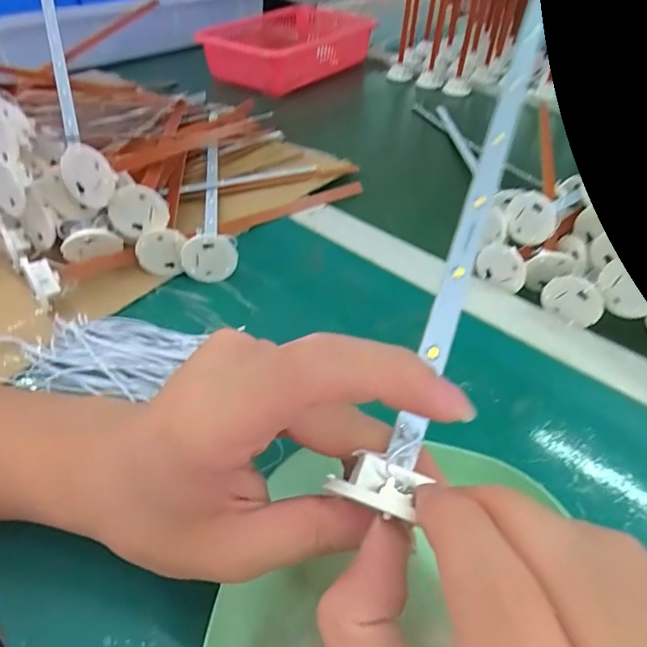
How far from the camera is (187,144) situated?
42.4cm

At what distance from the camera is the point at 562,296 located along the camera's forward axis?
326mm

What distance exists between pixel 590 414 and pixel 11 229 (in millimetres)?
405

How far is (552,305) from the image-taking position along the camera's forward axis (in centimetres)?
33.2

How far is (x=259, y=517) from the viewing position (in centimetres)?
14.9

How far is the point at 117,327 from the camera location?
31.0 centimetres

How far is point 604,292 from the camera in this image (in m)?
0.313

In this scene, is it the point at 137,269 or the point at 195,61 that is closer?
the point at 137,269

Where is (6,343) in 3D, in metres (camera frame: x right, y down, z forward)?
(-0.204, 0.013, 0.301)

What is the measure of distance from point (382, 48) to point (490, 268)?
1.965 feet

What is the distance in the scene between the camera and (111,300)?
350 millimetres

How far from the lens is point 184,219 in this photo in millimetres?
435

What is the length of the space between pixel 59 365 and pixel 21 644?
0.151 m

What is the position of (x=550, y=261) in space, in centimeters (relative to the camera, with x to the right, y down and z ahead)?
(16.4, -4.5, 33.9)

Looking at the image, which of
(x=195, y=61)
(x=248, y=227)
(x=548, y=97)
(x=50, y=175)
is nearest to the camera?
(x=50, y=175)

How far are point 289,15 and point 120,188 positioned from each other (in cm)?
68.2

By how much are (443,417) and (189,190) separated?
361mm

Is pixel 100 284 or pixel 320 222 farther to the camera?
pixel 320 222

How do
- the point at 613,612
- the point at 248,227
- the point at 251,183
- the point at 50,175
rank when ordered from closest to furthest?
the point at 613,612, the point at 50,175, the point at 248,227, the point at 251,183

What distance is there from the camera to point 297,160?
0.494 m

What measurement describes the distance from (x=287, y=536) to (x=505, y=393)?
177 mm

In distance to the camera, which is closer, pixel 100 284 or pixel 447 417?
pixel 447 417

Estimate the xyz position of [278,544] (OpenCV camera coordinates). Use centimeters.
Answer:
(-1.4, 6.9, 14.7)
